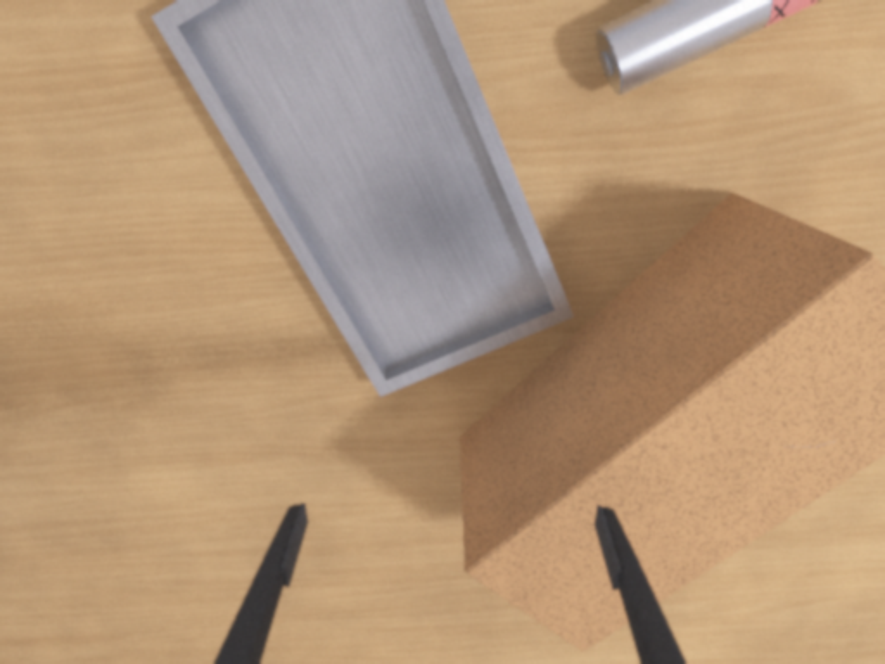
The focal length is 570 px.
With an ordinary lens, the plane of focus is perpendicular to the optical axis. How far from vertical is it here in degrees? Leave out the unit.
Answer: 65
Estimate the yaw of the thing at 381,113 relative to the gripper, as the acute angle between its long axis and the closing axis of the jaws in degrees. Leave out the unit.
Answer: 65
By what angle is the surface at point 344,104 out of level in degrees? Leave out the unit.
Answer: 0
